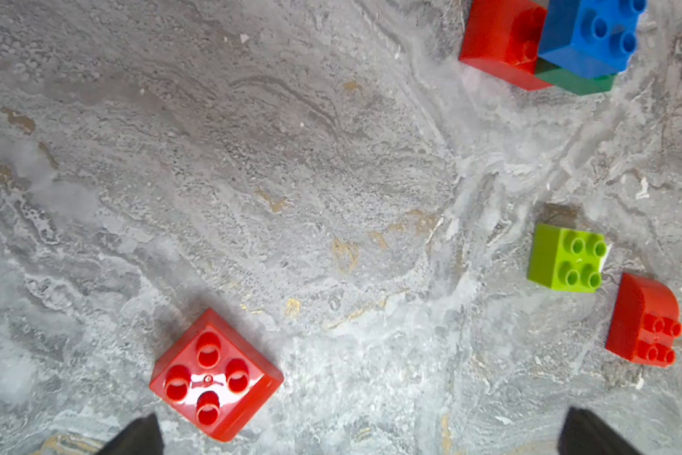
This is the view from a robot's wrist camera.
In which lateral direction, left or right, does the dark green brick at (574, 79) sit relative to the gripper?
A. left
B. right
Answer:
B
In which lateral direction, left or right, does the lime brick at (567, 258) sit relative to the gripper?
A. left
B. right
Answer:
B
In which lateral direction, left or right, does the glossy red four-stud brick at (217, 375) sit relative to the gripper?
A. left
B. right
Answer:
A
In which lateral direction, left or right, does the rounded red brick at (501, 39) sit relative to the gripper?
A. left
B. right
Answer:
B
In which lateral direction, left or right, does the blue brick at (590, 19) sit relative to the gripper?
A. left
B. right
Answer:
B
